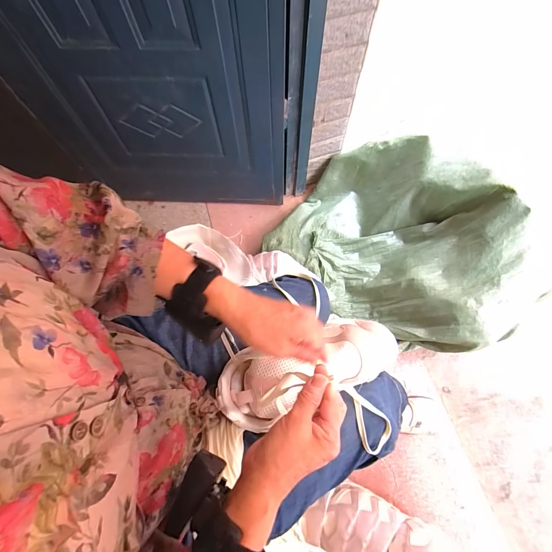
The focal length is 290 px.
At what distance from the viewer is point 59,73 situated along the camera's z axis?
622 mm

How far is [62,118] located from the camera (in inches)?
29.05

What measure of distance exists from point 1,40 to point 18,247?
2.119ft

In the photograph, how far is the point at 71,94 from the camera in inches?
26.45

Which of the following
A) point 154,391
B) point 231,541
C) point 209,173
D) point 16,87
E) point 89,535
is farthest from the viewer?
point 209,173

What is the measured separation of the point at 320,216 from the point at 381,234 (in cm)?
21.3

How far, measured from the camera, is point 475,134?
114.1cm

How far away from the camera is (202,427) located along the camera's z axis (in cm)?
36.0

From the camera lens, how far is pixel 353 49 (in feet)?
2.27

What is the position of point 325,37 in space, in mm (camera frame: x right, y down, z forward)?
(107, -522, 635)

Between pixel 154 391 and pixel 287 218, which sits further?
pixel 287 218

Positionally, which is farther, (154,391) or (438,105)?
(438,105)

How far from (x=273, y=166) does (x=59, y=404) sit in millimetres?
812

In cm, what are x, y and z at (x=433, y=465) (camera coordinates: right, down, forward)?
(41.3, 49.8, 76.3)

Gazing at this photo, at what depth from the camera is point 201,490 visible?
266 millimetres

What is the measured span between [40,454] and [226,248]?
53.8 centimetres

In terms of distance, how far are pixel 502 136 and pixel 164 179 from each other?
1.31m

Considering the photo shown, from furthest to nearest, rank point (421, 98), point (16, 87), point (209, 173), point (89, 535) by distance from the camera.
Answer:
point (421, 98), point (209, 173), point (16, 87), point (89, 535)

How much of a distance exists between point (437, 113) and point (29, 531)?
4.603ft

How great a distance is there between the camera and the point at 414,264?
820 millimetres

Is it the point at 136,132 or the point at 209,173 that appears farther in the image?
the point at 209,173

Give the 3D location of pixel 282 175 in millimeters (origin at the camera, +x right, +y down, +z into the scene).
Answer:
(20, -314, 913)

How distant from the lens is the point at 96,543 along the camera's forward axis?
0.566ft
